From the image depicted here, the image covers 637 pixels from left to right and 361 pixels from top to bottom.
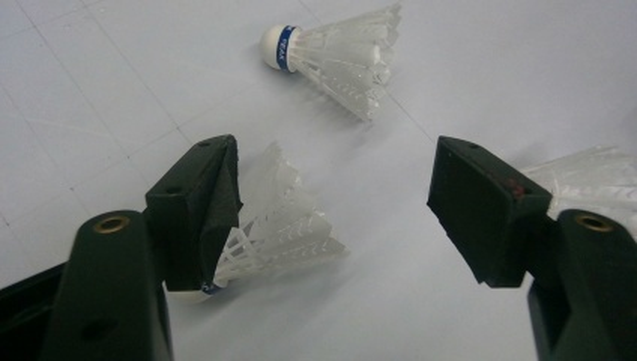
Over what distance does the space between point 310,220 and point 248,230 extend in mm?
28

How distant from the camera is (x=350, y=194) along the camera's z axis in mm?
189

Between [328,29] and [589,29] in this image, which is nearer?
[328,29]

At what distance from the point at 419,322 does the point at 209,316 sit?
0.11m

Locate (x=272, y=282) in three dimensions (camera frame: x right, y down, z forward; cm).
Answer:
(-2.3, 5.1, 16.6)

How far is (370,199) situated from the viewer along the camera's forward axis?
19.0 centimetres

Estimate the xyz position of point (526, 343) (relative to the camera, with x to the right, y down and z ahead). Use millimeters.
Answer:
(113, 88, 176)

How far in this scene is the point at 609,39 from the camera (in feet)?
0.90

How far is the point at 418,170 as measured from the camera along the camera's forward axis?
7.92 inches

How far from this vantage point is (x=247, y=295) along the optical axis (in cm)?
16.2

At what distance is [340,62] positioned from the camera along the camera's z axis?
169 mm

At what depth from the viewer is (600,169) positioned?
15.9 centimetres

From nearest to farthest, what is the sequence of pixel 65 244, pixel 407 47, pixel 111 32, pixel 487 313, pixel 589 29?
1. pixel 65 244
2. pixel 487 313
3. pixel 111 32
4. pixel 407 47
5. pixel 589 29

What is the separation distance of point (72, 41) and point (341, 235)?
19.6cm

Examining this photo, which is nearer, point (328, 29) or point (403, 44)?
point (328, 29)

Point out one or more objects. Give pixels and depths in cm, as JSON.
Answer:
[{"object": "shuttlecock", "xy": [274, 226], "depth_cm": 12.8}]

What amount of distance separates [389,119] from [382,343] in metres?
0.13

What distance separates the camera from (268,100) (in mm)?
201
